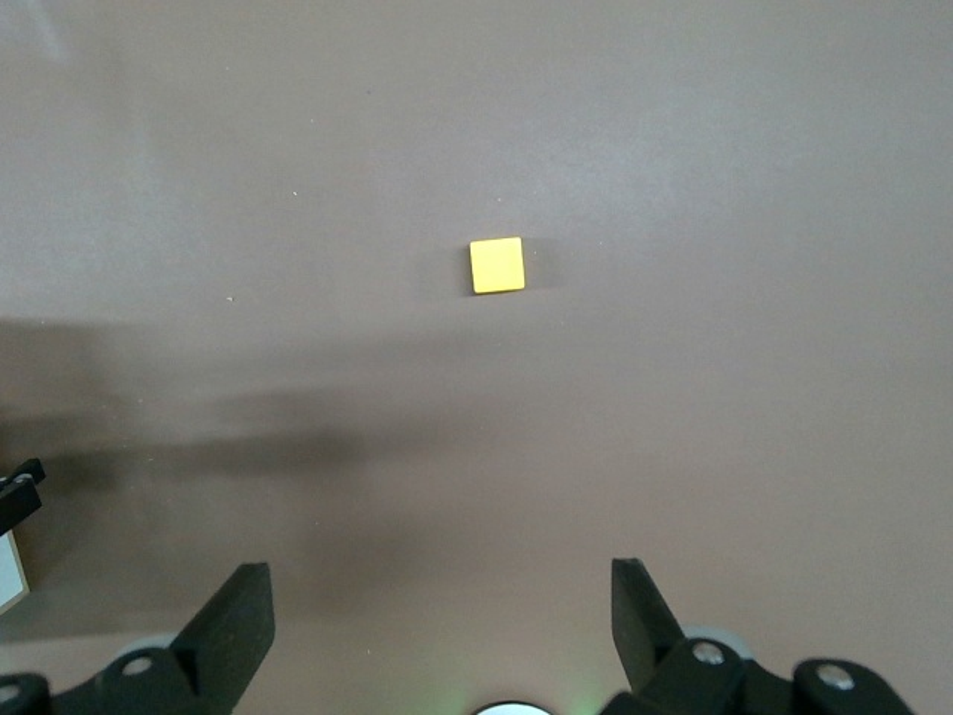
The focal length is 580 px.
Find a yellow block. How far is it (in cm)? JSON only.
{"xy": [495, 259], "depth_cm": 57.0}
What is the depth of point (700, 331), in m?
0.611
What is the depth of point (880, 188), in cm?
57.3
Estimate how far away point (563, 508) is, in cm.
65.8
